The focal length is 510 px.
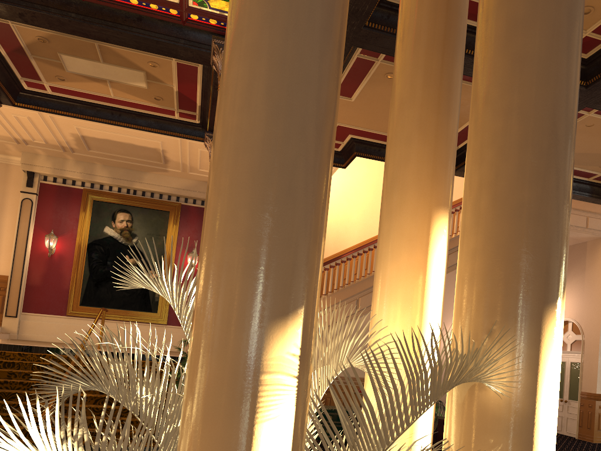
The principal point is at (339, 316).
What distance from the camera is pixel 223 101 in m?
1.40

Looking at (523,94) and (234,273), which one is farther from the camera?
(523,94)

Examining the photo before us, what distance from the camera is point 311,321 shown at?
1.41m

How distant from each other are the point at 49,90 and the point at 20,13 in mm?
2929

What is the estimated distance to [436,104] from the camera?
2402 millimetres

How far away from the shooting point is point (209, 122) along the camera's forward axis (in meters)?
9.44

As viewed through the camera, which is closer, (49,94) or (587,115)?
(587,115)

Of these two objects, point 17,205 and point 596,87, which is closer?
point 596,87

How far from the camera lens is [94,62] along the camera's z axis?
27.0 ft

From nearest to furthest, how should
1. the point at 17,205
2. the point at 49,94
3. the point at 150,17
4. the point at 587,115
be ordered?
the point at 150,17 → the point at 587,115 → the point at 49,94 → the point at 17,205

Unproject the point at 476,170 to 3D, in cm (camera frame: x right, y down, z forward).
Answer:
(44, -48, 166)

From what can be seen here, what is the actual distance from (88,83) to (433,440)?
344 inches

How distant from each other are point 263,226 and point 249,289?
0.17 metres

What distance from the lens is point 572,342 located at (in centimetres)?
1526

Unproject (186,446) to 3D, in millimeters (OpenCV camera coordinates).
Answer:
(-396, 338, 1325)

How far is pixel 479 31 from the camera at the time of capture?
176cm

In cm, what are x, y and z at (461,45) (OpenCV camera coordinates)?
(57, -132, 249)

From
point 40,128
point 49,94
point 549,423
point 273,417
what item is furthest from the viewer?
point 40,128

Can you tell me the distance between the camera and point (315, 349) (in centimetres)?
184

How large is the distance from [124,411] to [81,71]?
577cm

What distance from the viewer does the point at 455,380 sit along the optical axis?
157cm

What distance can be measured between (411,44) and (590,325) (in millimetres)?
13902

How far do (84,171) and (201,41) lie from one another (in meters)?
8.01
